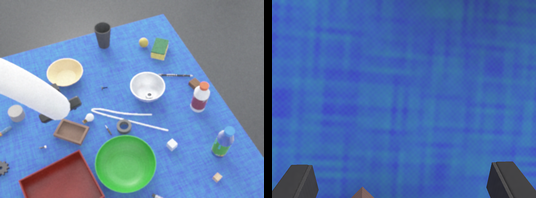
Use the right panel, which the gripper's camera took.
From where this photo was taken, how far away is the spot at column 334, row 141?
About 4 inches.
From where this photo was taken, how far away is the spot at column 453, row 85?
About 4 inches.
From where this photo was taken, how far away is the spot at column 357, row 38?
About 4 inches.
From where this photo was taken, how far away is the spot at column 288, row 41?
About 4 inches.
From where this photo was taken, how far away is the spot at column 292, row 39?
About 4 inches.
